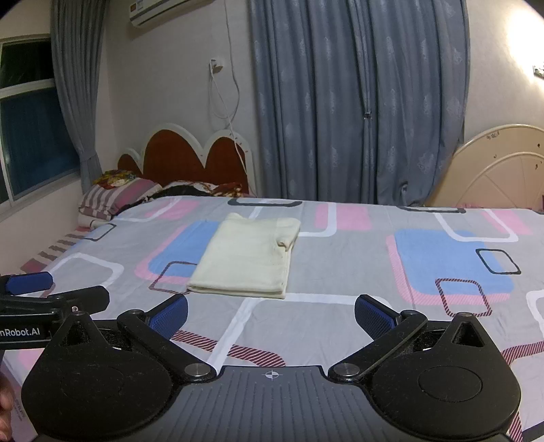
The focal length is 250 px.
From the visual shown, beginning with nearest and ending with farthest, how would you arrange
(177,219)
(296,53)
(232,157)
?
(177,219) < (296,53) < (232,157)

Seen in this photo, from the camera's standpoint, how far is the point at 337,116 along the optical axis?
136.0cm

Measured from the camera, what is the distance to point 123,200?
4.890 ft

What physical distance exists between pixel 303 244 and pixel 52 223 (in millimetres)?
2098

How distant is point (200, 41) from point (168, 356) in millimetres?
2059

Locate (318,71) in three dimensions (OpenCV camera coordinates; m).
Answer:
(0.273, -0.974, 1.226)

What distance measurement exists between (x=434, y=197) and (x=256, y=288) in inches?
57.99

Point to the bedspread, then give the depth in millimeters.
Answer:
(340, 258), 511 millimeters

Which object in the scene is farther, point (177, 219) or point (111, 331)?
point (177, 219)

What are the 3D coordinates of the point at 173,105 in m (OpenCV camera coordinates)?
(-0.764, -1.040, 1.688)

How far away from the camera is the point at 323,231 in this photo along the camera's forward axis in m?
0.61

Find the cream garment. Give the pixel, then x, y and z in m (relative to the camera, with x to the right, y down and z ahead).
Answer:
(246,253), at (-0.048, 0.029, 0.485)

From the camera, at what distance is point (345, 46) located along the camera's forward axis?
3.742 feet

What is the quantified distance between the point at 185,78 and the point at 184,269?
5.635 feet

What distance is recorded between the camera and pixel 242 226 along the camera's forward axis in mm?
565

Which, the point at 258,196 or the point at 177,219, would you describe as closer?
the point at 177,219

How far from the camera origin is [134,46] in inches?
59.93

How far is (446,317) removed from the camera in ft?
1.07

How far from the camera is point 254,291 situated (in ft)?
1.37
